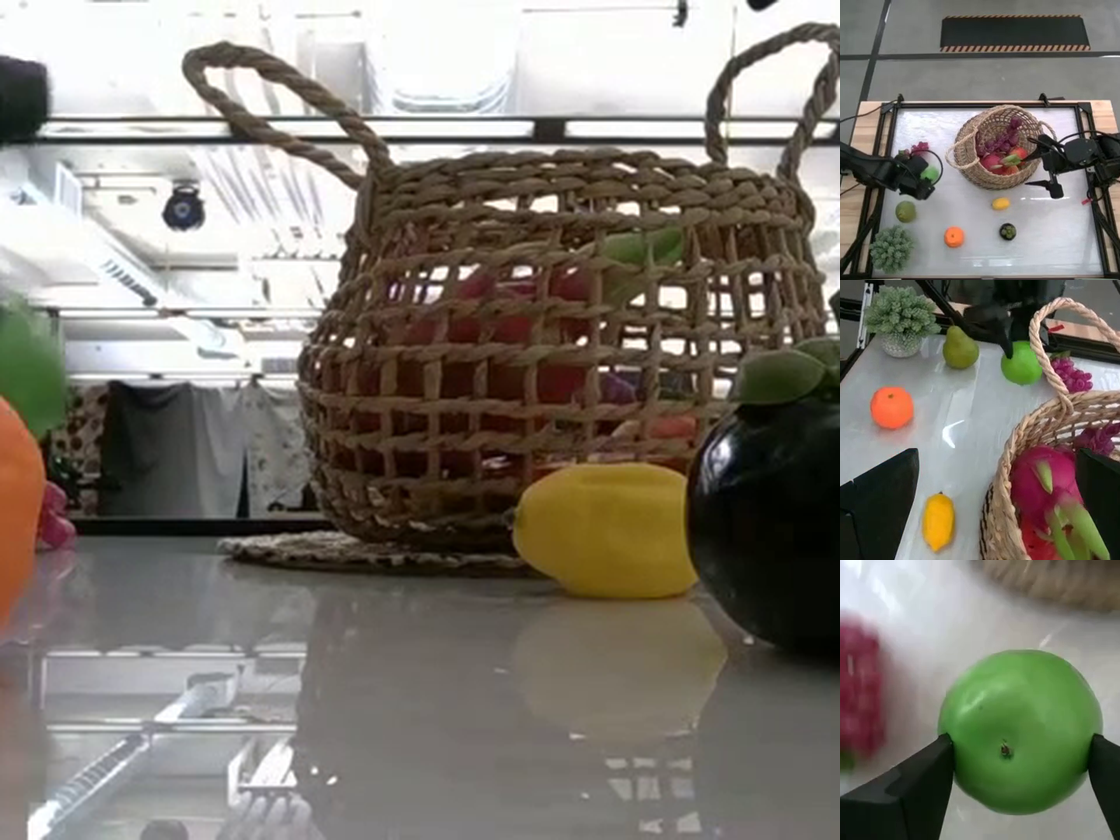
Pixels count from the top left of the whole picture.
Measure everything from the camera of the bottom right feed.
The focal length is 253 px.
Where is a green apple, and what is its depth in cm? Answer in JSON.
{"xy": [1018, 731], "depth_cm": 9.3}
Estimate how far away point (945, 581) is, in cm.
24.3
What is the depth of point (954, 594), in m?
0.241
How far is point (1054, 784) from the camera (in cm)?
9.5
